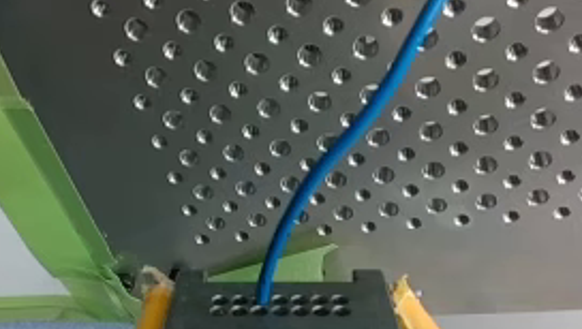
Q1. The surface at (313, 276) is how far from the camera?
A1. I'd estimate 31.4 centimeters.

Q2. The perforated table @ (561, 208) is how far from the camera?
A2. I'd estimate 27.8 centimeters.

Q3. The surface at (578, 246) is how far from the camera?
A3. I'd estimate 29.0 centimeters.

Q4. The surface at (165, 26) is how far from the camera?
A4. I'd estimate 23.7 centimeters.

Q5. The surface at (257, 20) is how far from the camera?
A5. I'd estimate 23.2 centimeters.

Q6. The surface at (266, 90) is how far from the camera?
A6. I'd estimate 25.2 centimeters.

